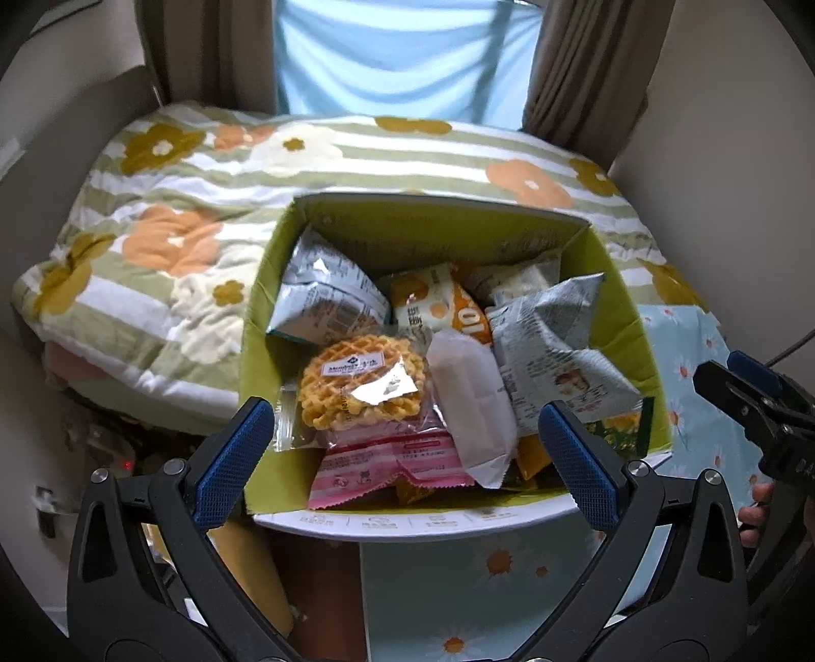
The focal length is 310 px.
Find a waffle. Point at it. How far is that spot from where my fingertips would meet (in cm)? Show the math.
Where the fingertips would meet: at (407, 394), depth ~ 13.1 cm
Waffle: at (329, 405), depth ~ 18.1 cm
Ahead = object depth - fingertip depth = 18.1 - 13.1 = 5.0 cm
Right of the fingertips ~ -4.7 cm
Down from the fingertips ~ 2.2 cm
Total distance = sqrt(ahead**2 + right**2 + down**2) = sqrt(5.0**2 + (-4.7)**2 + 2.2**2) = 7.2 cm
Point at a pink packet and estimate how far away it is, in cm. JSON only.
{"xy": [352, 470], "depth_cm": 18.2}
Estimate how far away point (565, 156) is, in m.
1.04
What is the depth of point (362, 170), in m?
0.80
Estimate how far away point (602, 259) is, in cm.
27.1
